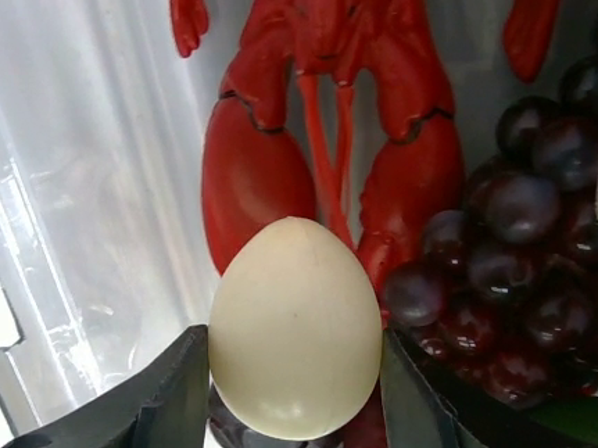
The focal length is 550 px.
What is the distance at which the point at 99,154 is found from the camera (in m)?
0.23

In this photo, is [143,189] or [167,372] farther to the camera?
[143,189]

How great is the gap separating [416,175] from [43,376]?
8.99 inches

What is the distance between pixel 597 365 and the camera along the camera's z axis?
6.04 inches

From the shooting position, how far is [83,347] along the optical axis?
0.27 metres

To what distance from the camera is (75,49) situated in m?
0.22

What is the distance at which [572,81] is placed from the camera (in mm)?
160

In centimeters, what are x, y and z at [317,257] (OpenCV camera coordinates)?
(0.4, 0.8, 13.2)

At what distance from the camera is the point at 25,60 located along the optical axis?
0.23m

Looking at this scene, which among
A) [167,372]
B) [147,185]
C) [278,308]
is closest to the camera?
[167,372]

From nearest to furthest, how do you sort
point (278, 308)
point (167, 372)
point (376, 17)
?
point (167, 372) → point (278, 308) → point (376, 17)

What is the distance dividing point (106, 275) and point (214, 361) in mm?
138

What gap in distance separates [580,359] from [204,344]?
108mm

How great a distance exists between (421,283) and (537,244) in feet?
0.11

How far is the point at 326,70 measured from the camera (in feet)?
0.53

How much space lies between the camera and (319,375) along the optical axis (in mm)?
125

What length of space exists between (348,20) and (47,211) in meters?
0.17

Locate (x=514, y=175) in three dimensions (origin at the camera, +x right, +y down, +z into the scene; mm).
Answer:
(57, -13, 145)

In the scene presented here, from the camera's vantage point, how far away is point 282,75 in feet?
0.57

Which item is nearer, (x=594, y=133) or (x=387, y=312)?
(x=594, y=133)

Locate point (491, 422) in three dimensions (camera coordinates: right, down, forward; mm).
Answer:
(29, 30, 80)

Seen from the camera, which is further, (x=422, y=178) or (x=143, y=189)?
(x=143, y=189)

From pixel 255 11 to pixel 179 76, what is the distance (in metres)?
0.05
